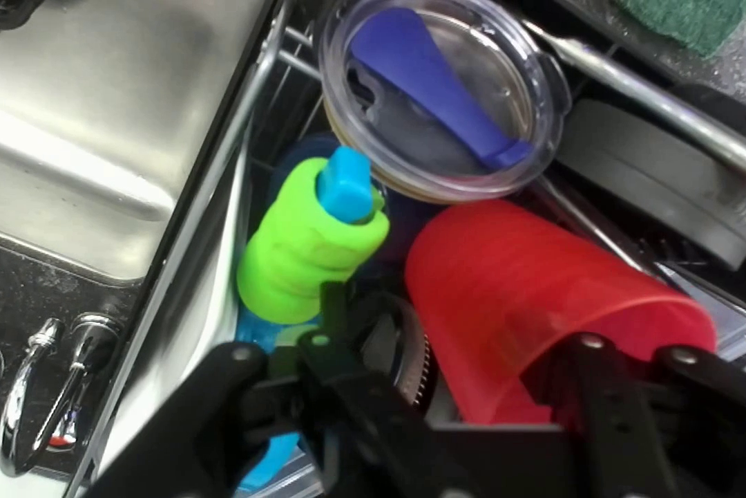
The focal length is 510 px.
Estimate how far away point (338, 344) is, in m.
0.12
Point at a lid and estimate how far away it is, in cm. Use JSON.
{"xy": [447, 94], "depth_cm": 17.1}
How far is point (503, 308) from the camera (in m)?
0.15
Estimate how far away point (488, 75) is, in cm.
18.0
